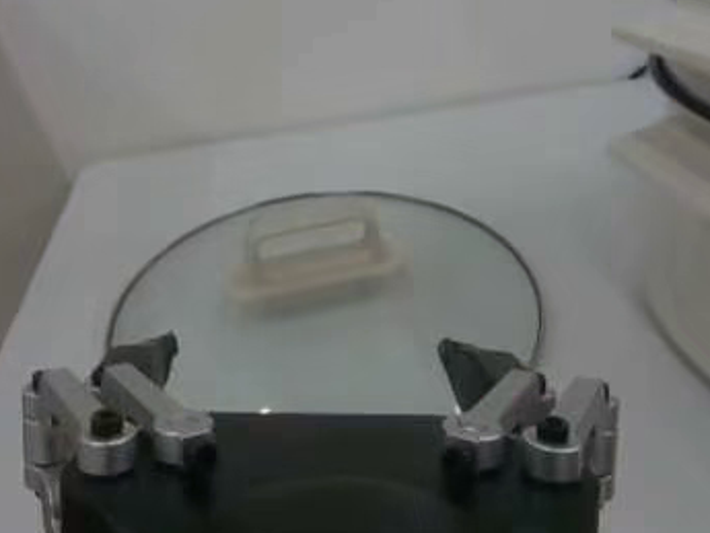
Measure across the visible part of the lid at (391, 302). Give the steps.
Actual size ≈ 28.4 cm
Opposite edges: (120, 302), (540, 302)
Apparent size = 540 − 120 = 420 px
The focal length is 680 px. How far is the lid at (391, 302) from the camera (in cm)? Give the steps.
Distance from the camera = focal length × actual size / apparent size = 680 × 28.4 / 420 = 46.0 cm
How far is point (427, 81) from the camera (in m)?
0.70
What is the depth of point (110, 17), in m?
0.65
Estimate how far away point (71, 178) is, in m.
0.73
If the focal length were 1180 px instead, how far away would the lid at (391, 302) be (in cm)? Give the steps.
Distance from the camera = focal length × actual size / apparent size = 1180 × 28.4 / 420 = 79.8 cm
